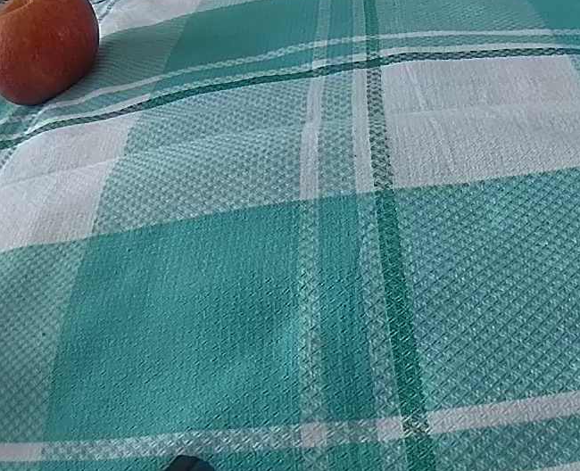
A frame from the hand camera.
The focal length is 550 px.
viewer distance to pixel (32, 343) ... 155 millimetres
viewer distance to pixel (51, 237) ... 187 millimetres
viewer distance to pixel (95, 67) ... 282 millimetres
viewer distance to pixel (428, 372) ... 117 millimetres
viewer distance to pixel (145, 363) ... 139 millimetres
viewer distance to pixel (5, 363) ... 153 millimetres
